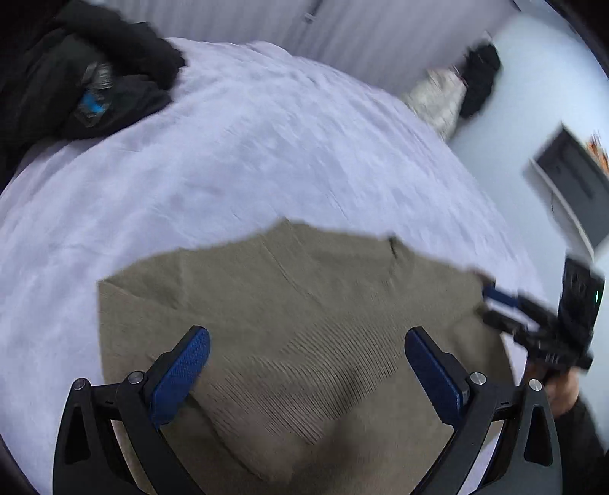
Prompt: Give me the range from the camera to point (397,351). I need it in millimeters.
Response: Approximately 192 millimeters

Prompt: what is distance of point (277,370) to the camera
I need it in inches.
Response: Approximately 6 inches

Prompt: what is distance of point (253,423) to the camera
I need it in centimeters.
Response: Approximately 12 centimeters

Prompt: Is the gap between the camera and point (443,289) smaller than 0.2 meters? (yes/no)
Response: No

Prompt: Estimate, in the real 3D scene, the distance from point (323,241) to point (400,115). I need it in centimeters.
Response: Approximately 73 centimeters

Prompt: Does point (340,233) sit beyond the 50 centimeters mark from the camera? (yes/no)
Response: No

